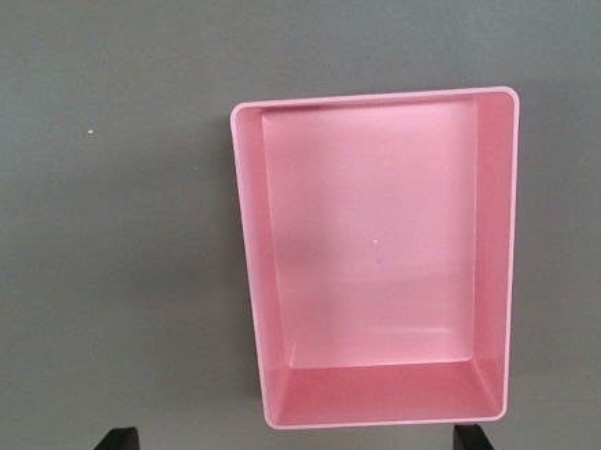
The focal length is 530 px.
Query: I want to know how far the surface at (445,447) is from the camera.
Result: The surface at (445,447) sits about 63.3 centimetres away.
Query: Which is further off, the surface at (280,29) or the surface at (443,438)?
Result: The more distant is the surface at (443,438).
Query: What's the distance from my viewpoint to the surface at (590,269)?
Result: Estimated at 55.8 centimetres.
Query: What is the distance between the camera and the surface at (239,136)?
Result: The surface at (239,136) sits about 46.1 centimetres away.
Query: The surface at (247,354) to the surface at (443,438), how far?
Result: Roughly 26.1 centimetres in a straight line.
